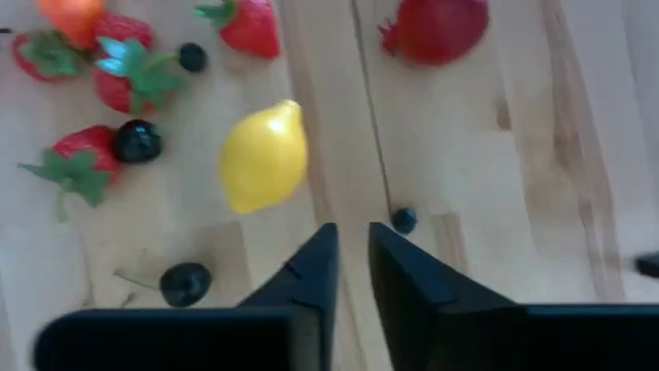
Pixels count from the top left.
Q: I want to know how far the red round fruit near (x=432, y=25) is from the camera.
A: It's 17cm away.
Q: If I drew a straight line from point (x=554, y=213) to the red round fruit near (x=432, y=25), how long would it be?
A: ~14cm
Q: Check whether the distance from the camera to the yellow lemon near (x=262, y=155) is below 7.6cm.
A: Nope.
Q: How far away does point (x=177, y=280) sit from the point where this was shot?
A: It's 17cm away.
